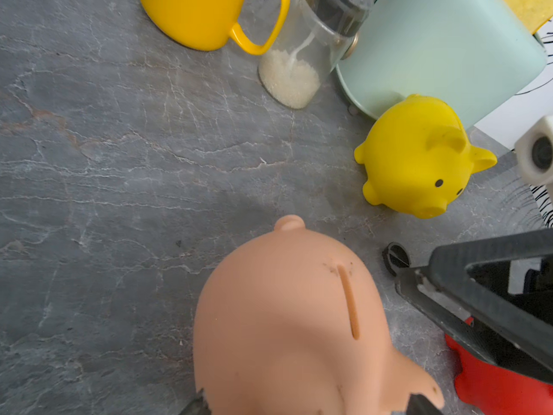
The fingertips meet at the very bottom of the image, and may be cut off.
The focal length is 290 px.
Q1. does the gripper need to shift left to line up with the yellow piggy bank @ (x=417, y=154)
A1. Nope

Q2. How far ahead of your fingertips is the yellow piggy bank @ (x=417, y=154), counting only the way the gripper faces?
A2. Still 21 centimeters.

